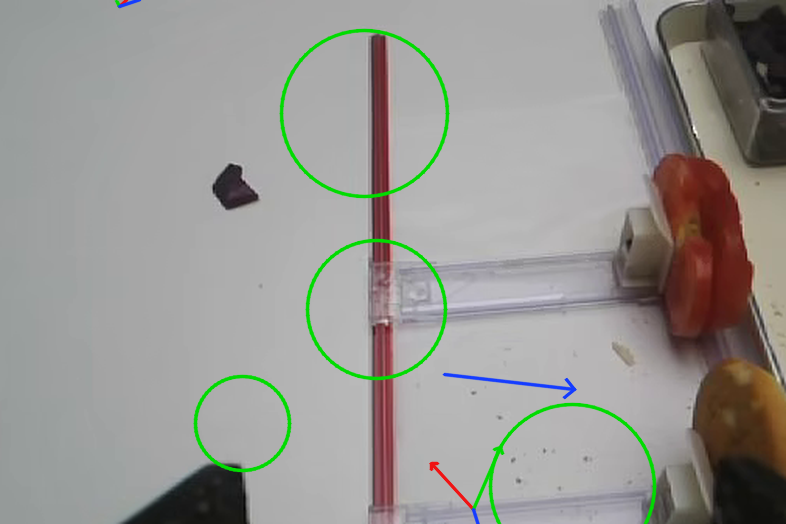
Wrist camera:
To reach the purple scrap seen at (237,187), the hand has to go left.
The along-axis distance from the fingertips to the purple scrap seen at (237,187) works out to 35.8 centimeters.
